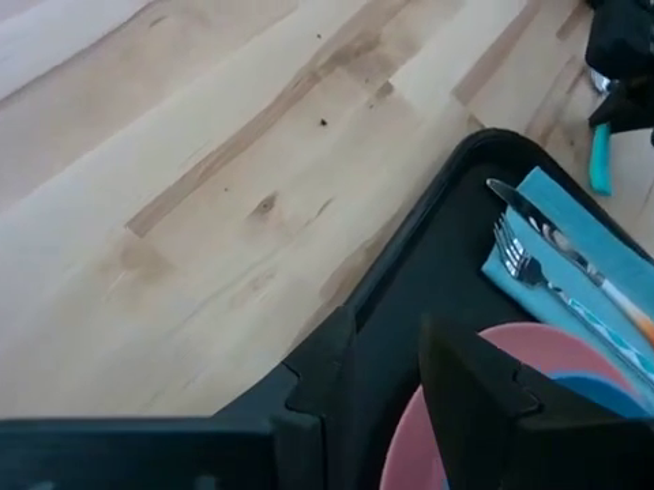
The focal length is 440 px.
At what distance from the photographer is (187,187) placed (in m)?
0.275

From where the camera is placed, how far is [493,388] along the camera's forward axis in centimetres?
6.6

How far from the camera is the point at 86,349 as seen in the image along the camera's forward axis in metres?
0.232

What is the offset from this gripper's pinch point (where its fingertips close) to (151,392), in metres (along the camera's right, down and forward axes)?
(-0.108, 0.058, 0.127)

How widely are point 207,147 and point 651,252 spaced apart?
0.430 meters

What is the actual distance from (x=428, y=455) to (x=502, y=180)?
0.229 meters

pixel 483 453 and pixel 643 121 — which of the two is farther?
pixel 643 121

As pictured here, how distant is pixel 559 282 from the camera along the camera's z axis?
1.137ft

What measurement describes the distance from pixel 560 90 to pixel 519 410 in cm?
48.2

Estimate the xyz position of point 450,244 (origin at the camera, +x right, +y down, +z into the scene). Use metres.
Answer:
(0.094, -0.001, 0.330)

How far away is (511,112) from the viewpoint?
1.340 feet

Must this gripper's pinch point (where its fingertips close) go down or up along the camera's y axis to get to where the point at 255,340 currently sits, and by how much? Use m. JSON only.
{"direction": "down", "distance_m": 0.036}

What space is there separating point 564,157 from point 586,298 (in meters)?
0.147

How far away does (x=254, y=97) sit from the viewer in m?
0.312

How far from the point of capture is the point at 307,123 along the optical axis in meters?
0.320

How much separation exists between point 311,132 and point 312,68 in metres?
0.057

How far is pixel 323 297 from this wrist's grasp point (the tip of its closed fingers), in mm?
177

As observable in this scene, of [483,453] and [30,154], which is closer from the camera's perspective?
[483,453]

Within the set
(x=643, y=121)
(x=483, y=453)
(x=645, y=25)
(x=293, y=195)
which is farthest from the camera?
(x=643, y=121)

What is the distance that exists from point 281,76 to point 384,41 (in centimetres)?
10.8

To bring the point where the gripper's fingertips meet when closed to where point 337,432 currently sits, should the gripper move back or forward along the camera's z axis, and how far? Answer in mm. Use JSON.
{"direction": "back", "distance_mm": 39}

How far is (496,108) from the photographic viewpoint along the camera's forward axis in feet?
1.317

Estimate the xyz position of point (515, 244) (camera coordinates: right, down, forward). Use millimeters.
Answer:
(150, -1, 342)

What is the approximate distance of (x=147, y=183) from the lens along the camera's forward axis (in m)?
0.267

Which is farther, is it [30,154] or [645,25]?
[645,25]

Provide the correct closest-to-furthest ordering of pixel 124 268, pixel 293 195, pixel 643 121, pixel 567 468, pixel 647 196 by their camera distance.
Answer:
1. pixel 567 468
2. pixel 124 268
3. pixel 293 195
4. pixel 643 121
5. pixel 647 196

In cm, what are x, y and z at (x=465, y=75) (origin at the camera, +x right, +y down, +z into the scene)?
(12.7, -15.5, 39.9)
